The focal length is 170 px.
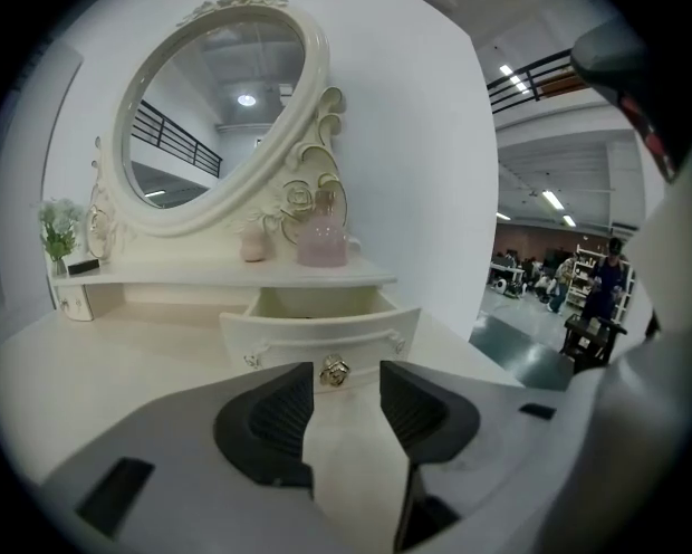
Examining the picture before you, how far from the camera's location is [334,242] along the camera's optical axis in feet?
0.73

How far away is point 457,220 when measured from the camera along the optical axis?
42.4 centimetres

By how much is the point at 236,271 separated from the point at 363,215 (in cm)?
28.1

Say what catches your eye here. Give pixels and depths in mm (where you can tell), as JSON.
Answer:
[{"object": "pink bottle", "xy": [319, 239], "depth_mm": 218}, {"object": "oval mirror", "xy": [214, 113]}, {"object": "small plant", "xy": [58, 226]}, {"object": "drawer", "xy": [319, 323]}]

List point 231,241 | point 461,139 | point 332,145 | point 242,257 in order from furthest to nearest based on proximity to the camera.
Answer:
point 461,139
point 332,145
point 231,241
point 242,257

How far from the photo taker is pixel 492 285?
4.17m

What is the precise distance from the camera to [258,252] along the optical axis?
0.23 meters

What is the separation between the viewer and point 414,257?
423 mm

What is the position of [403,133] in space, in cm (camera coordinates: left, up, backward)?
(-13.9, 34.6, -32.1)

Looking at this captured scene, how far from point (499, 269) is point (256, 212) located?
5996 millimetres

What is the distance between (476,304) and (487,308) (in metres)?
3.88

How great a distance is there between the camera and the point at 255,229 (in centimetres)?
22.4

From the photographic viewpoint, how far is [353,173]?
1.080 feet

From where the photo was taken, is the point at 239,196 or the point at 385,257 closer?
the point at 239,196

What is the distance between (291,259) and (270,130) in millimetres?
223

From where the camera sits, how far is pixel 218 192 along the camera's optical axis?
0.725 feet

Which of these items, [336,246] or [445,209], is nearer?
[336,246]

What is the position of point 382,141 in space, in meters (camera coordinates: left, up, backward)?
(-0.083, 0.310, -0.318)
